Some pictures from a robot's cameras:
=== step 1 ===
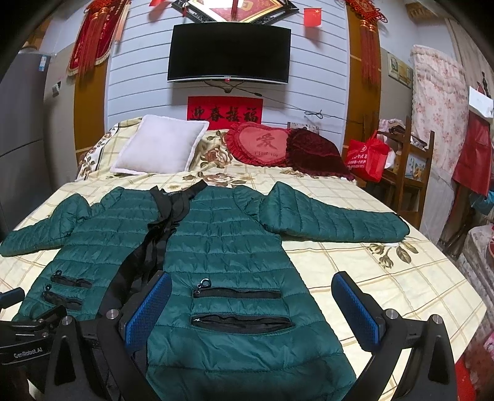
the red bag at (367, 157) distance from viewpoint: 41.1 inches
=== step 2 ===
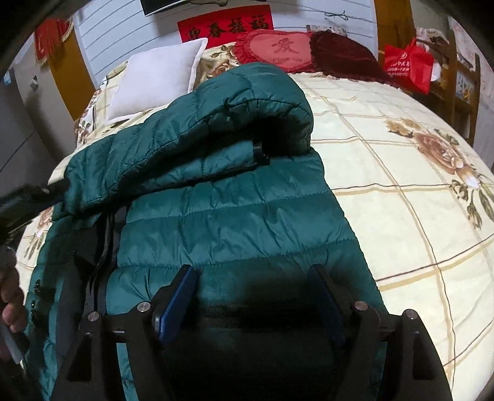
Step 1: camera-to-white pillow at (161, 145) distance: 31.5 inches
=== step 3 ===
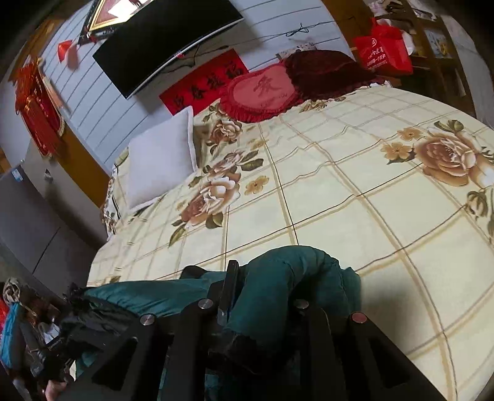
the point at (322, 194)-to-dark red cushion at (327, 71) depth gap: 17.1 inches
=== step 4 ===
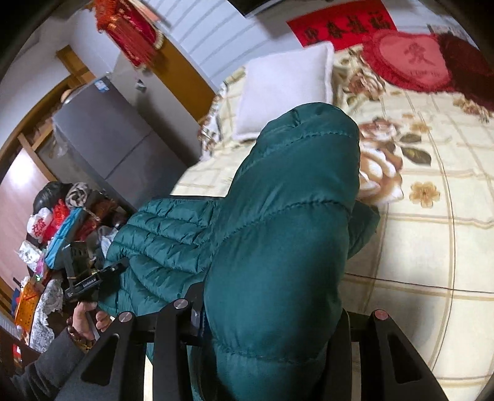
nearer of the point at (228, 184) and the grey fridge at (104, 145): the point at (228, 184)
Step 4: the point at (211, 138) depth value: 36.2 inches
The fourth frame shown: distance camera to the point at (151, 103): 52.5 inches
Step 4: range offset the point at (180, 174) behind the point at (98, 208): 16.4 inches
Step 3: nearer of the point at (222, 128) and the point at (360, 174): the point at (360, 174)
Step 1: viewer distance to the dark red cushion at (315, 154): 46.3 inches
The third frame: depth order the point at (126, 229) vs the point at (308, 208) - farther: the point at (126, 229)
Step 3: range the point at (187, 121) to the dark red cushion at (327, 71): 29.8 inches
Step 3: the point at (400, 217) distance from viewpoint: 6.7 inches
